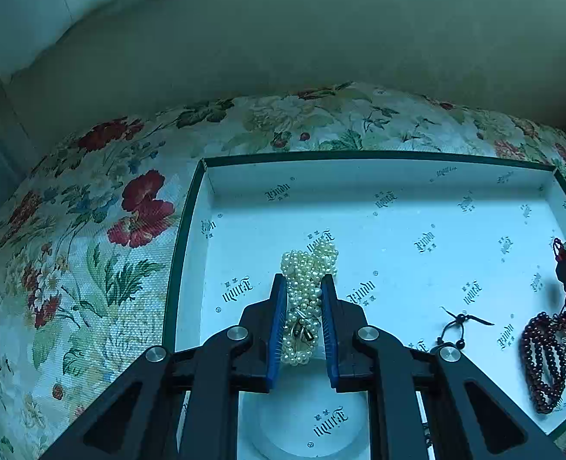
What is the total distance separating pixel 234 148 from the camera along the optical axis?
0.244 m

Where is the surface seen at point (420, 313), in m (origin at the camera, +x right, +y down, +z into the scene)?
(0.080, 0.050, 0.137)

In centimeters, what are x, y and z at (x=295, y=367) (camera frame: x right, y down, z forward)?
(0.5, 7.2, 12.6)

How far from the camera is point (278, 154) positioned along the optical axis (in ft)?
0.544

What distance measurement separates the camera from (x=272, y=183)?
7.05 inches

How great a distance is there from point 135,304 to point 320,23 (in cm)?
35.6

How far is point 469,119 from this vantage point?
268 mm

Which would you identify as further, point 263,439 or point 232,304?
point 232,304

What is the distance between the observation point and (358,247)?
6.40 inches

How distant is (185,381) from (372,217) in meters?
0.150

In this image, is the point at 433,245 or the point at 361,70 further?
the point at 361,70

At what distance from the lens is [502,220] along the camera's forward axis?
0.165 m

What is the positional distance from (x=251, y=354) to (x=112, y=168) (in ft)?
0.904

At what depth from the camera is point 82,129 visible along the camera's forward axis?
310mm

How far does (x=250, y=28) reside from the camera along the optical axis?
0.260 metres

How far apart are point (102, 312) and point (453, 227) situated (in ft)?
0.842

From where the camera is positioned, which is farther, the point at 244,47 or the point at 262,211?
the point at 244,47

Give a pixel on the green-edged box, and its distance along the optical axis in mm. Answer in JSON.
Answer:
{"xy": [183, 233], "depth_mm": 141}

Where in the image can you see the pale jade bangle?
(304, 452)
